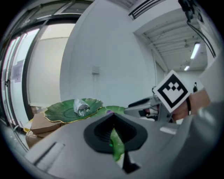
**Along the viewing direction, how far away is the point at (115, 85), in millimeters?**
697

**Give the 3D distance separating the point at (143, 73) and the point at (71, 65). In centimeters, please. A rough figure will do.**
129

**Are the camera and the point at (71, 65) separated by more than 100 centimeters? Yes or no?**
no

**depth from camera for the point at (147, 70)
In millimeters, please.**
1171

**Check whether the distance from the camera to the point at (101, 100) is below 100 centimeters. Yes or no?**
yes

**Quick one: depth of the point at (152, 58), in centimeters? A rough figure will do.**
149

